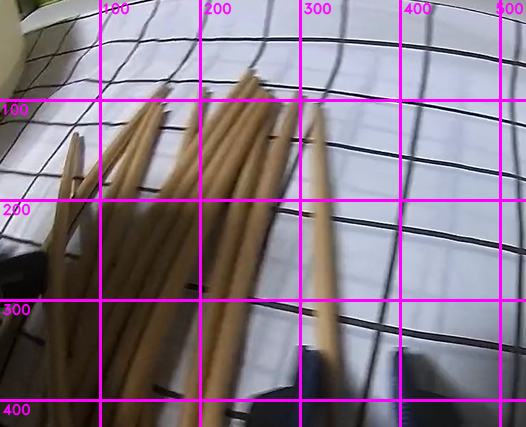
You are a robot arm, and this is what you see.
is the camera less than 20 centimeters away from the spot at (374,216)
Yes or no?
yes
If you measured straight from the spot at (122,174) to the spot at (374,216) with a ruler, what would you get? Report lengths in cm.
about 11.8 centimeters
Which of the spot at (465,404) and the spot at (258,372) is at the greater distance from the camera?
the spot at (258,372)
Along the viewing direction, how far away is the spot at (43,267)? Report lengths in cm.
about 15.1 centimeters
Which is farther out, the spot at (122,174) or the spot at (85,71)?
the spot at (85,71)
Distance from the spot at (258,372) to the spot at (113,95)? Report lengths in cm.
about 19.4 centimeters
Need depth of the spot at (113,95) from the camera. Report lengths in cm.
about 24.2 centimeters
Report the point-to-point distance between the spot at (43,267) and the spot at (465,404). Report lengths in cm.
about 16.1 centimeters
